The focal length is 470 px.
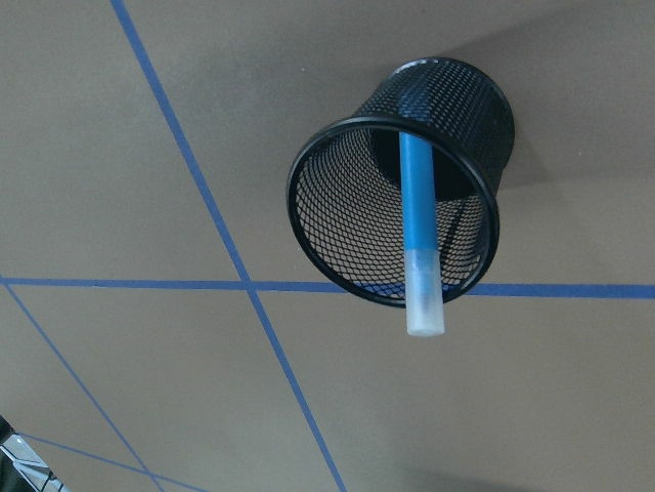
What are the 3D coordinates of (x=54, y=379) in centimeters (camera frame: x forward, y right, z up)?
(72.9, -42.3, -21.0)

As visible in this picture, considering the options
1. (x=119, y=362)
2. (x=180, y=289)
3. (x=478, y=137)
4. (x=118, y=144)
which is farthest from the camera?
(x=119, y=362)

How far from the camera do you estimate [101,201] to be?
0.43 meters

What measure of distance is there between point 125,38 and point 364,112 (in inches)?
8.58

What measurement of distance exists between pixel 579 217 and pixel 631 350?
10.0 cm

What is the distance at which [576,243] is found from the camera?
0.27 meters

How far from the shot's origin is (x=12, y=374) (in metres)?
0.80

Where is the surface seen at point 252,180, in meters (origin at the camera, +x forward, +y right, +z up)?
(0.344, -0.055, 0.046)

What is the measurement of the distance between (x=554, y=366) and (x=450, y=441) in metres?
0.14

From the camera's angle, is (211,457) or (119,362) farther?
(211,457)

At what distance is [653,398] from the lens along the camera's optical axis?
30.7 centimetres

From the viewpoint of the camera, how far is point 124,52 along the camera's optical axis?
325 mm

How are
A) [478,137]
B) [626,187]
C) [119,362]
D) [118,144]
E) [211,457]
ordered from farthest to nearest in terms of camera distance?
[211,457] → [119,362] → [118,144] → [626,187] → [478,137]

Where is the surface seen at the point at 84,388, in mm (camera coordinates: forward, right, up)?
(700, -361, -215)

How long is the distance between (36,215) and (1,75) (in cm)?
15.1

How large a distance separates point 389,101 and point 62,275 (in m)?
0.48

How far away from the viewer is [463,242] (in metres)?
0.23

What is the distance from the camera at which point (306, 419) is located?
0.50m

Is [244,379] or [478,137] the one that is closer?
[478,137]

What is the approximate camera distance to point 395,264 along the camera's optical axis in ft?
0.80

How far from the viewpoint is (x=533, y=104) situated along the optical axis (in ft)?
0.79

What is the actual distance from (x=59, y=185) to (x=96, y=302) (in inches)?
6.16

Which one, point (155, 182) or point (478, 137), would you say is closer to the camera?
point (478, 137)
